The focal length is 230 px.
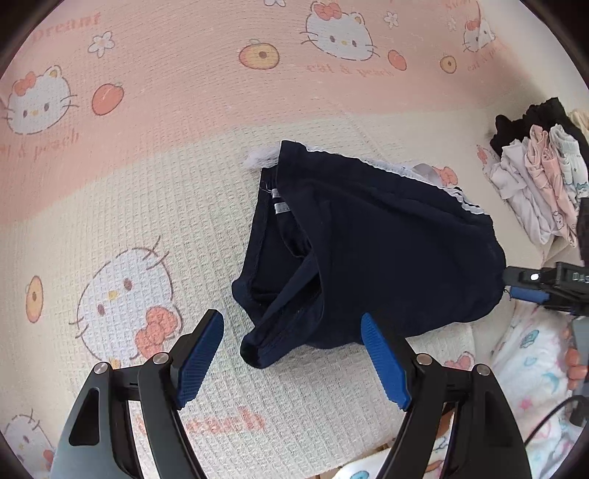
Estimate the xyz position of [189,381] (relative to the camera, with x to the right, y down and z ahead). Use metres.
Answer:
(-0.040, 0.052, 0.071)

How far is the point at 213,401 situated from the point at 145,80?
18.30 inches

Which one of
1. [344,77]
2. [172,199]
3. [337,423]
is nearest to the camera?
[337,423]

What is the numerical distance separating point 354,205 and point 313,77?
0.266 metres

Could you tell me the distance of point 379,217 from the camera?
208 mm

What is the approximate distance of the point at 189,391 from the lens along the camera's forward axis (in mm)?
69

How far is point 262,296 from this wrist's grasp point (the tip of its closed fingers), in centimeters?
5.6

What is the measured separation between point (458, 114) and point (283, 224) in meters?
0.547

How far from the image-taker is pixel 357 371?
18.2cm

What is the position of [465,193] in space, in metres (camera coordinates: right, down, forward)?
(0.277, -0.089, 0.277)

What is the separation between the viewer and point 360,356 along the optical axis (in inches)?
7.37

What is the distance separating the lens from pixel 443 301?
0.643 feet

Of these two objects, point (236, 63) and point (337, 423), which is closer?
point (337, 423)

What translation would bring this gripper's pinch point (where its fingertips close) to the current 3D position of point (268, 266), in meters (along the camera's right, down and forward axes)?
(-0.020, -0.020, 0.061)

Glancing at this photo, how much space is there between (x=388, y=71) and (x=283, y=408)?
59.6cm

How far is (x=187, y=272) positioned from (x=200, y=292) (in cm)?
2.3

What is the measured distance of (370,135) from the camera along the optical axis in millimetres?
285

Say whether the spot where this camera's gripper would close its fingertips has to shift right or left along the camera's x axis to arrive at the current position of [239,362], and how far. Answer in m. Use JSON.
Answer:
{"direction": "left", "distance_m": 0.045}

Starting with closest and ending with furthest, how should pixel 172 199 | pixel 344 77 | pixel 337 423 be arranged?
pixel 337 423 < pixel 172 199 < pixel 344 77

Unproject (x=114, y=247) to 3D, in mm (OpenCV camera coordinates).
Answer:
(-196, -2, 194)

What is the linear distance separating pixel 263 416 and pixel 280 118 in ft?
1.133

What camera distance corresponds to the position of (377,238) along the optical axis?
0.668 feet

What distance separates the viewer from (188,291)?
0.190 meters

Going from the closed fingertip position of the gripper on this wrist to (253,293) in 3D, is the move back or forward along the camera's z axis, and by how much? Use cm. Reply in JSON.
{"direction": "forward", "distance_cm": 5.0}

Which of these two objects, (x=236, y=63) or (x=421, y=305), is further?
(x=236, y=63)

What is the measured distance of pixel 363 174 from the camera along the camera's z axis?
0.707 feet

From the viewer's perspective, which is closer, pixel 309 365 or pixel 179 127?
pixel 309 365
